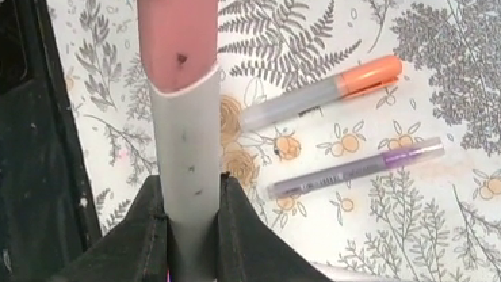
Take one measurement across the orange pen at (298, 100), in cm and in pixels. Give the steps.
True span ≈ 11.4 cm
Edges: (241, 119), (401, 66)
Span in pixels = √((401 - 241)² + (119 - 66)²) = 169 px
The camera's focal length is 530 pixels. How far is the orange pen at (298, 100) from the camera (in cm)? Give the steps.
Depth = focal length × true span / span in pixels = 530 × 11.4 / 169 = 35.8 cm
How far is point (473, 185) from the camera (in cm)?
34.2
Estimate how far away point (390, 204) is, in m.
0.35
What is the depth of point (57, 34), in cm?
47.3
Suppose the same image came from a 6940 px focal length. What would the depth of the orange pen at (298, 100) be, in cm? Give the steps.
Depth = focal length × true span / span in pixels = 6940 × 11.4 / 169 = 468.1 cm
